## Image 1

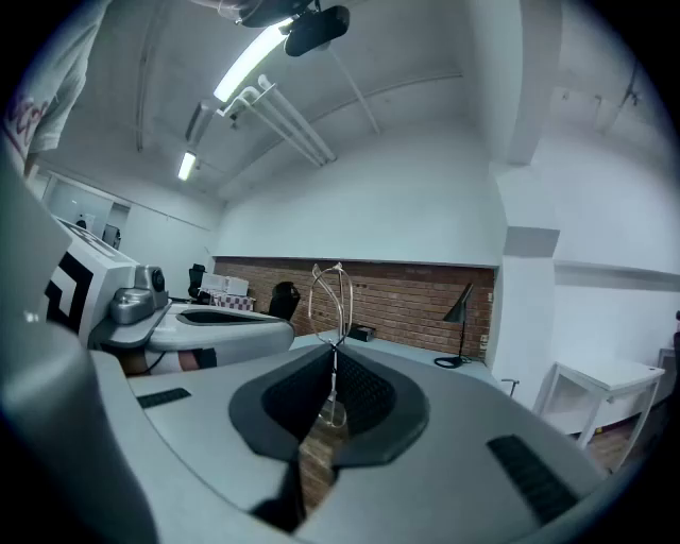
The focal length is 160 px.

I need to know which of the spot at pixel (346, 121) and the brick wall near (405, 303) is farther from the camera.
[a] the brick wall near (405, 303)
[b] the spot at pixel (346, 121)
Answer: b
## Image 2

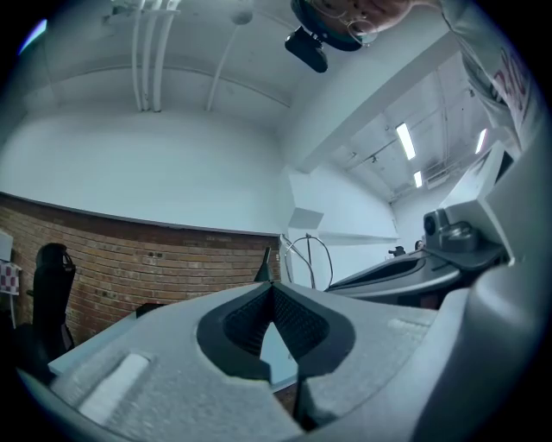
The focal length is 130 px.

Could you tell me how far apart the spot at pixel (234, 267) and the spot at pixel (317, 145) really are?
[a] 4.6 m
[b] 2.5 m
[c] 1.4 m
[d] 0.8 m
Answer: c
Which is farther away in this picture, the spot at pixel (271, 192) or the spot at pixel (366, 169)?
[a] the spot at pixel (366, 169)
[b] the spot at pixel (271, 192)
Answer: a
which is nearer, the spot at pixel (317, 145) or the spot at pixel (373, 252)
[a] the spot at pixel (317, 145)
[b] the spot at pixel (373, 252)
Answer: a
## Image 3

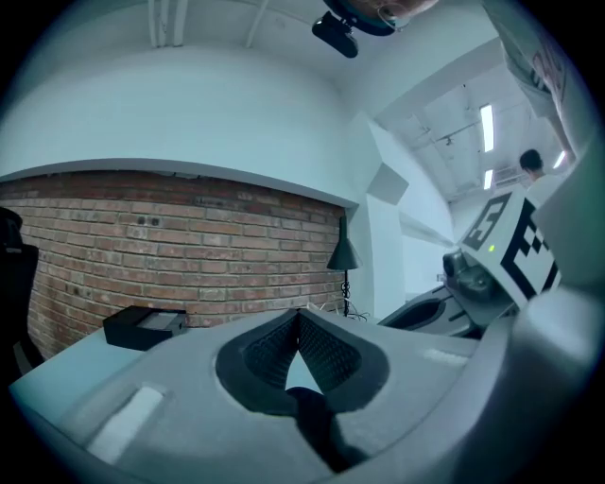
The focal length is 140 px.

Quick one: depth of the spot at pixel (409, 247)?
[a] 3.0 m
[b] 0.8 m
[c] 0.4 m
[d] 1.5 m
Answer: d
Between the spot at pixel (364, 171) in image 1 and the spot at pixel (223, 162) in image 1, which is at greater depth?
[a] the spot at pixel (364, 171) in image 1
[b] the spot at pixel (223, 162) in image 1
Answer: b
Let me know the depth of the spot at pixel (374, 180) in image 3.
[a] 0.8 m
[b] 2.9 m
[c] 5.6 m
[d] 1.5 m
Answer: a
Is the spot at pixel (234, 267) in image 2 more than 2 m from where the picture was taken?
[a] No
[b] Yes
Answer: a
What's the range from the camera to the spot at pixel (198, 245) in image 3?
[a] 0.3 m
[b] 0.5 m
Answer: b
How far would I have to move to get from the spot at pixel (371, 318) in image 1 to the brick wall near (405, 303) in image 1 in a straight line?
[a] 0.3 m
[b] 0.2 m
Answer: a
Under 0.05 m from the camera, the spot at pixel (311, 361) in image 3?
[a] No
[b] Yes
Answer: a
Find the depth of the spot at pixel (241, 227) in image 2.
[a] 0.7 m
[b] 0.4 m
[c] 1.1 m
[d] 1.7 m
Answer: c
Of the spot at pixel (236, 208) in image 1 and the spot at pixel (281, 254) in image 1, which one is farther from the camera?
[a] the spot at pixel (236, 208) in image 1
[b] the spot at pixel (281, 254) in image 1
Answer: a
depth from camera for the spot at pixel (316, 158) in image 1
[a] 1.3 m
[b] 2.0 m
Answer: b
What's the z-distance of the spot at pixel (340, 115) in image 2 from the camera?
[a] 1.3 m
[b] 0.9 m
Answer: b
